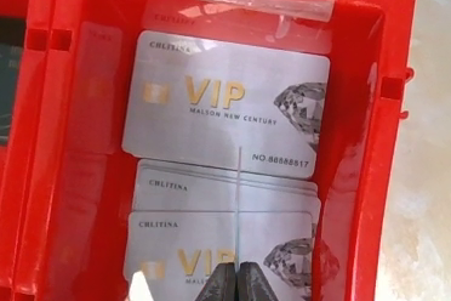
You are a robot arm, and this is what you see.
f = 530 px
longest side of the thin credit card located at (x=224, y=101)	0.086 m
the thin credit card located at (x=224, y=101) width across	0.054 m
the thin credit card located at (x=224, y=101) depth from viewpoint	0.230 m
